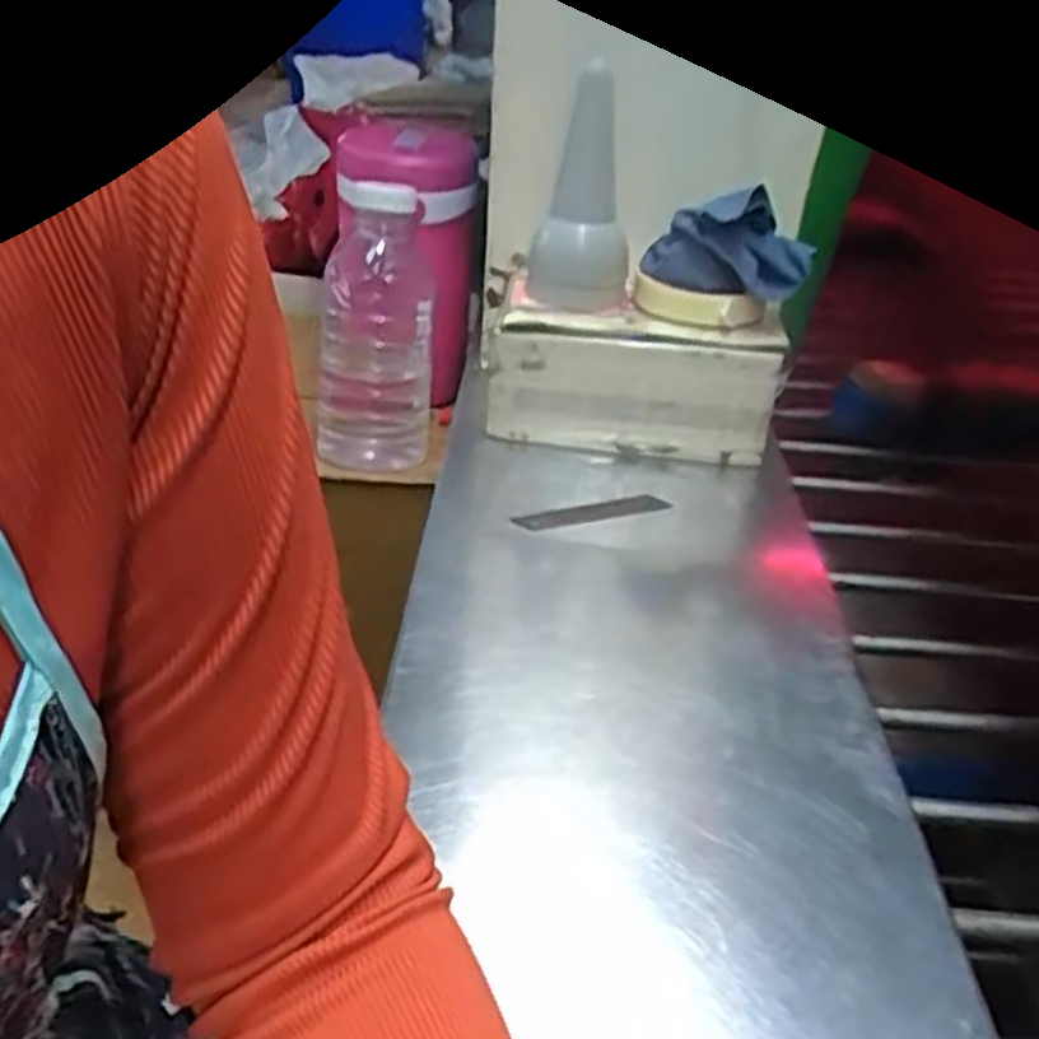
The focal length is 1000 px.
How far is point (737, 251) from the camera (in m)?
0.60
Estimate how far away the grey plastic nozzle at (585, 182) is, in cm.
63.8
